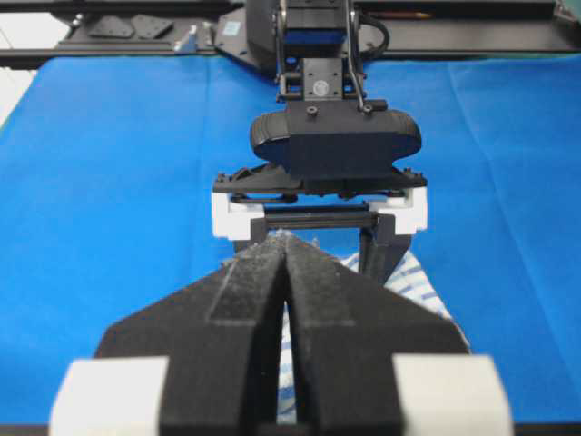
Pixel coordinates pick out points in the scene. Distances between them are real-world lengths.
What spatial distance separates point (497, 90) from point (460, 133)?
109 millimetres

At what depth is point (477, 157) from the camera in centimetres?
59.4

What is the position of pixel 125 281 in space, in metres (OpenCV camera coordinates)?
(-0.126, 0.042, 0.461)

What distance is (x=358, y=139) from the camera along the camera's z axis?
0.294 meters

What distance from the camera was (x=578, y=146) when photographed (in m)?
0.609

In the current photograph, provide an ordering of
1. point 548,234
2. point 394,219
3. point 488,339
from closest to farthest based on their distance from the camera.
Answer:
1. point 394,219
2. point 488,339
3. point 548,234

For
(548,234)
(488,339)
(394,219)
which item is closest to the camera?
(394,219)

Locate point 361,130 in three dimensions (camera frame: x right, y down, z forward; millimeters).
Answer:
(37, -48, 291)

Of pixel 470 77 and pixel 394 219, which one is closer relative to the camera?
pixel 394 219

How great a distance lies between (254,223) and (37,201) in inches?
10.72

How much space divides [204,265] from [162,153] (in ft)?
0.533

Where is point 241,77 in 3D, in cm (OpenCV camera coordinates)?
(-5.3, -17.8, 70.2)

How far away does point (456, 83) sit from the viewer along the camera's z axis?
70.3 cm

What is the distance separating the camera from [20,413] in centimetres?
37.5

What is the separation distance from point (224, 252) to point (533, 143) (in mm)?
349

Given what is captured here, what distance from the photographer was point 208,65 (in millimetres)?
721

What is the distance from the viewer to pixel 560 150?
60.5 centimetres

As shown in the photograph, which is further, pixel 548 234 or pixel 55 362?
pixel 548 234

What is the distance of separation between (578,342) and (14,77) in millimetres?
714

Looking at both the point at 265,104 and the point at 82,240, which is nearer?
the point at 82,240

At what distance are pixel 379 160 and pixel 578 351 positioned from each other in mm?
235

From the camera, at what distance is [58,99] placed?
0.657 metres

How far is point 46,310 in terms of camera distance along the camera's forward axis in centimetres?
43.8
